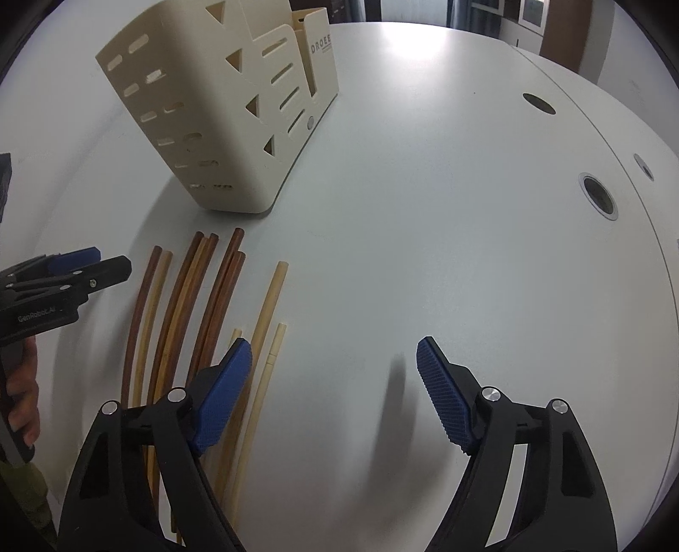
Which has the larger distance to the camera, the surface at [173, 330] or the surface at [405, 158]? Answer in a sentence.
For the surface at [173, 330] versus the surface at [405, 158], the deeper object is the surface at [405, 158].

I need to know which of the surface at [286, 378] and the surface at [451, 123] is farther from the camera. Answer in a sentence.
Comparing the surface at [451, 123] and the surface at [286, 378], the more distant object is the surface at [451, 123].

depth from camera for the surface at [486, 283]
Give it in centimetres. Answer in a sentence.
The surface at [486, 283] has a depth from the camera of 14.0 cm.

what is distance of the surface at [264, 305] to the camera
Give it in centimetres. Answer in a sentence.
The surface at [264, 305] lies at roughly 15.1 cm from the camera.

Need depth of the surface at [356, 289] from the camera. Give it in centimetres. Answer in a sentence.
The distance between the camera and the surface at [356, 289] comes out to 14.9 cm.

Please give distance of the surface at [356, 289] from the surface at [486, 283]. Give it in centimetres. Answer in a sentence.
A string stretched from the surface at [356, 289] to the surface at [486, 283] would measure 7.9 cm.

